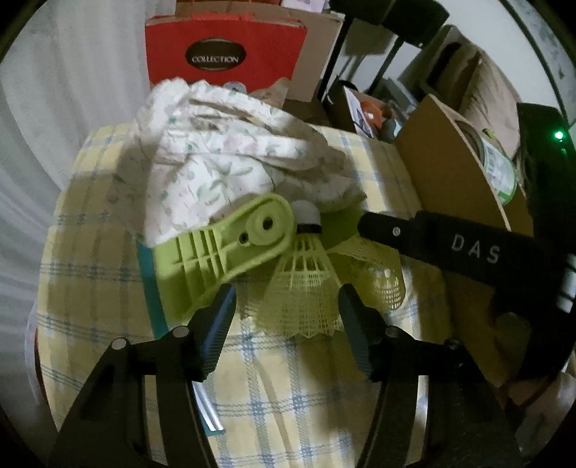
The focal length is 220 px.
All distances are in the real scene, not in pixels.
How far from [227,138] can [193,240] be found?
71 millimetres

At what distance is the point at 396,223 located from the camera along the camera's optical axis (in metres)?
0.12

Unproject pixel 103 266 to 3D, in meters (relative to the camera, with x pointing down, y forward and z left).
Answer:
(0.025, 0.122, 0.135)

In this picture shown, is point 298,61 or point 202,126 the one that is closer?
point 202,126

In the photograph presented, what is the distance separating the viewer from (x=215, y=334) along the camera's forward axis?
81 millimetres

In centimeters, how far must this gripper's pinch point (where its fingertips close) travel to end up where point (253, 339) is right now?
4.0

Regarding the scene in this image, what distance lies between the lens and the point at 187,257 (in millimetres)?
136

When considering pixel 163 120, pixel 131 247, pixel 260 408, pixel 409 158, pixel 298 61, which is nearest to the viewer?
pixel 163 120

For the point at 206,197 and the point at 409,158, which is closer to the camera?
the point at 206,197

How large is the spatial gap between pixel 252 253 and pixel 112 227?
11.8 centimetres

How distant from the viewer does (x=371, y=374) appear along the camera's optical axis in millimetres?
61

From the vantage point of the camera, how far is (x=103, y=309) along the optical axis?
0.11m

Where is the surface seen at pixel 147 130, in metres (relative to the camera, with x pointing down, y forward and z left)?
(-0.045, 0.077, 0.061)

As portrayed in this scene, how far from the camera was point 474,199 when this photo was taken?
15.0 cm

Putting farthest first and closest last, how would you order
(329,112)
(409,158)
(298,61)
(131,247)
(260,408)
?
1. (329,112)
2. (298,61)
3. (409,158)
4. (131,247)
5. (260,408)

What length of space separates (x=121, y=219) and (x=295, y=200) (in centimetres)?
10.5

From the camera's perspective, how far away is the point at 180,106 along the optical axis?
9.1cm

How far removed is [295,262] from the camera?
116 mm

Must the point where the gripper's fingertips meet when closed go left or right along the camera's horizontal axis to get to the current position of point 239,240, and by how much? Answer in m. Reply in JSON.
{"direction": "left", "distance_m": 0.029}

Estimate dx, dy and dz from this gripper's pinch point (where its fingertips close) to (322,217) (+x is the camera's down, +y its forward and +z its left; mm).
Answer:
(-46, 31, -27)

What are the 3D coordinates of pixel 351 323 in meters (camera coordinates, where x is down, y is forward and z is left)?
(0.040, 0.088, -0.028)

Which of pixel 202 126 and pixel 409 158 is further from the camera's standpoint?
pixel 409 158

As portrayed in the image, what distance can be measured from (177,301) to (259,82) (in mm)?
444

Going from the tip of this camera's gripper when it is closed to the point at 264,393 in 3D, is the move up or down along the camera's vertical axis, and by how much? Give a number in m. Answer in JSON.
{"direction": "down", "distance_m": 0.070}

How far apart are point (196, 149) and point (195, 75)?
0.37 meters

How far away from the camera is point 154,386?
0.10 m

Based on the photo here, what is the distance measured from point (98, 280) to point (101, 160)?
0.395ft
